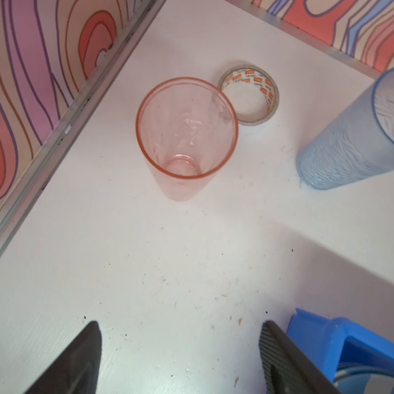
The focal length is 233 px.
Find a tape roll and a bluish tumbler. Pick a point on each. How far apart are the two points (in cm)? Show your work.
Tape roll: at (249, 97), depth ≈ 35.5 cm
Bluish tumbler: at (368, 140), depth ≈ 21.2 cm
Gap in the image plane ≈ 11.8 cm
Depth gap = 35.5 - 21.2 = 14.3 cm
Distance = √(gap in the image plane² + depth gap²) = √(11.8² + 14.3²) = 18.5 cm
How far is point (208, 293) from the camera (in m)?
0.298
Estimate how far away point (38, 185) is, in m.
0.323
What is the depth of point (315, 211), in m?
0.326
